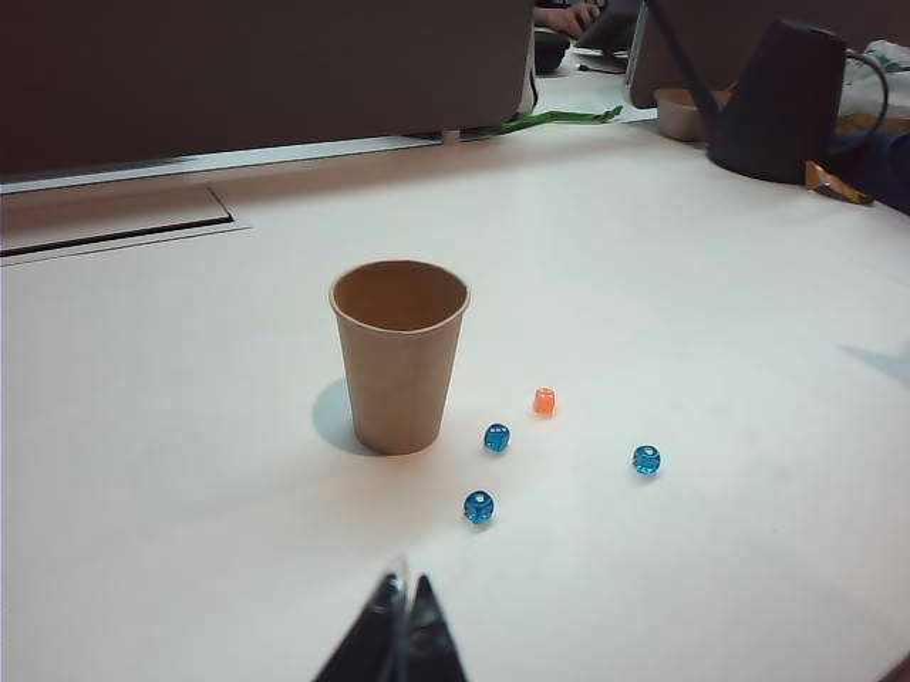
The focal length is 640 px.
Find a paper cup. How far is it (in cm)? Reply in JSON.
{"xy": [398, 353], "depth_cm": 31.6}
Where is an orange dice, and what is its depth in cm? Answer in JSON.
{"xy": [542, 401], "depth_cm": 41.0}
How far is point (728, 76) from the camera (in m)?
1.015
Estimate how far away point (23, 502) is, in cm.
32.3
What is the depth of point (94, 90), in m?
0.603
